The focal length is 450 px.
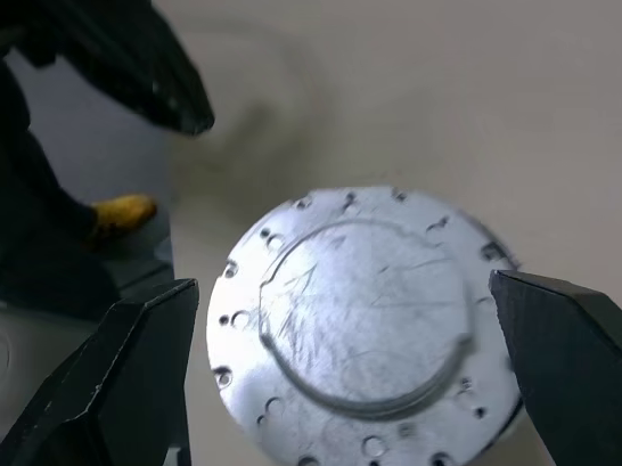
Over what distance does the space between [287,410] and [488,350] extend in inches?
2.05

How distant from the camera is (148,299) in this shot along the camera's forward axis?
0.261 feet

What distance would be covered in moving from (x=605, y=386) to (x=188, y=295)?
77 mm

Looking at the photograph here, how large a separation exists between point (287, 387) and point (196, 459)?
0.186ft

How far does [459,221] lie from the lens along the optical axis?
0.416 feet

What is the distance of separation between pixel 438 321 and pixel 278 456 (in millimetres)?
52

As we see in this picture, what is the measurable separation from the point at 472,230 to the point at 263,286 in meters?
0.060

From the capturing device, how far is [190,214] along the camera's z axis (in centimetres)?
20.2

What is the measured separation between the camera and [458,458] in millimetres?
101

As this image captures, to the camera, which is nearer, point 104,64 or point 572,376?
point 572,376

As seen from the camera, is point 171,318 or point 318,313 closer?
point 171,318

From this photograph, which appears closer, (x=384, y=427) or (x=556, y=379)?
(x=556, y=379)

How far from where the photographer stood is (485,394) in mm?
106

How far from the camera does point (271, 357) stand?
117 millimetres

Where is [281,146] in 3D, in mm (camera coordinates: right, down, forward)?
(-14, -41, 217)

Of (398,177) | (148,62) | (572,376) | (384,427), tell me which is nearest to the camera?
(572,376)

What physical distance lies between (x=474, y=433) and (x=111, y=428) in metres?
0.081

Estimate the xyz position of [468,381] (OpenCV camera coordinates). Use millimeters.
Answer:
(38, 36, 108)

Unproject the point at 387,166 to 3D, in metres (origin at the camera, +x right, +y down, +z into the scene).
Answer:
(0.035, -0.030, 0.206)

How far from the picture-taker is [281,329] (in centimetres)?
11.9

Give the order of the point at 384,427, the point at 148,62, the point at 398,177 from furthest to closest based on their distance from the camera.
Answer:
1. the point at 398,177
2. the point at 148,62
3. the point at 384,427

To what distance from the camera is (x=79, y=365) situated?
63mm

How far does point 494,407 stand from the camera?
0.344 ft
